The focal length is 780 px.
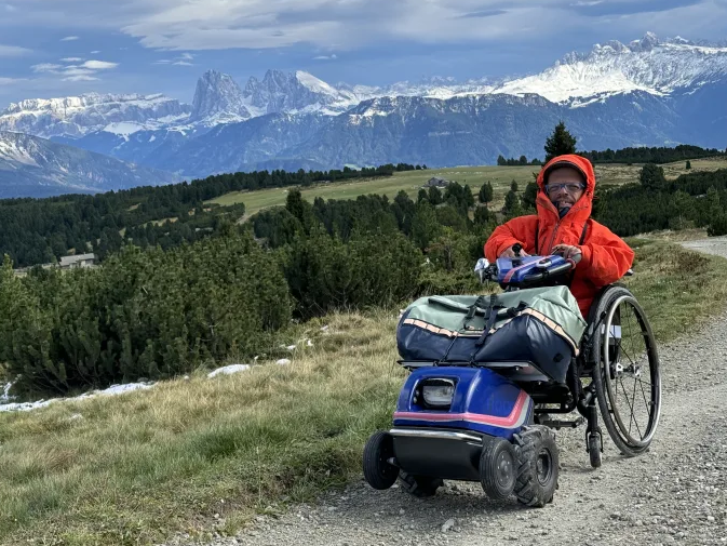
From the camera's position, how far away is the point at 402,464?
16.6ft

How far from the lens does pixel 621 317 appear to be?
696 centimetres

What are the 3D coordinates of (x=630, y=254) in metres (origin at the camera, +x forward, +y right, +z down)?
(6.12, 2.08, -0.14)

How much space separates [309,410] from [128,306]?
9.92 meters

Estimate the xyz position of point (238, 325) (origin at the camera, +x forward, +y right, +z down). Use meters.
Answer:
(17.22, -2.76, 1.17)

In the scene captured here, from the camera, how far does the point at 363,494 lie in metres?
5.74

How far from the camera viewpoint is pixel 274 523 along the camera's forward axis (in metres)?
5.25

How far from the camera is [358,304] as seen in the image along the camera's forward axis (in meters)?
23.1

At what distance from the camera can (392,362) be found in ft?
37.5

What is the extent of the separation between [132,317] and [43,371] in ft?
8.63

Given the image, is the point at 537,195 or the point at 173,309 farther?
the point at 173,309

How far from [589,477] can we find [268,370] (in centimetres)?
755

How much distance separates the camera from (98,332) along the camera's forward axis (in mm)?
16875

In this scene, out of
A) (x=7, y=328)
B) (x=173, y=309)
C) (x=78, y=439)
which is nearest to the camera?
(x=78, y=439)

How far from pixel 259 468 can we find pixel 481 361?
202cm

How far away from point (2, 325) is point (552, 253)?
18.3 metres

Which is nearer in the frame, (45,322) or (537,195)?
(537,195)

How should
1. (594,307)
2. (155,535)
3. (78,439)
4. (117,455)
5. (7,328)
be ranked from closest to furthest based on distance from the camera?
(155,535), (594,307), (117,455), (78,439), (7,328)

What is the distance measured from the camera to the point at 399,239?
25.4 m

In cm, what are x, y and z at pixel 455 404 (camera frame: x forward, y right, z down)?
(490, 57, 82)

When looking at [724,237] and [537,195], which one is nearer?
[537,195]

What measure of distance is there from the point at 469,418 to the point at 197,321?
1270 centimetres

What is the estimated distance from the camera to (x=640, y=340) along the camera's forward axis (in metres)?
10.7
